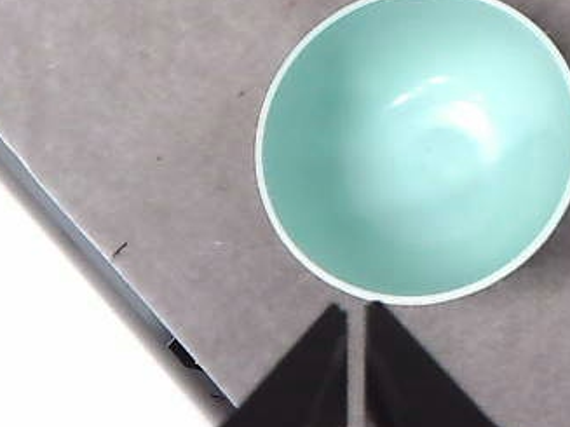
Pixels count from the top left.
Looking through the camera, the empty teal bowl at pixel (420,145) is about 13 inches away.
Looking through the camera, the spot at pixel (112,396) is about 14 inches away.
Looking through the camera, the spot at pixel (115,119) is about 15 inches away.
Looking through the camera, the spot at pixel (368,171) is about 13 inches away.
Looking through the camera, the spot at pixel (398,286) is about 11 inches away.
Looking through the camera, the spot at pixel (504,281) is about 12 inches away.
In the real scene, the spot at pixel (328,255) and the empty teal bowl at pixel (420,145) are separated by 3 inches, point to point.
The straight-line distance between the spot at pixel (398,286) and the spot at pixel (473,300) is 2 inches.
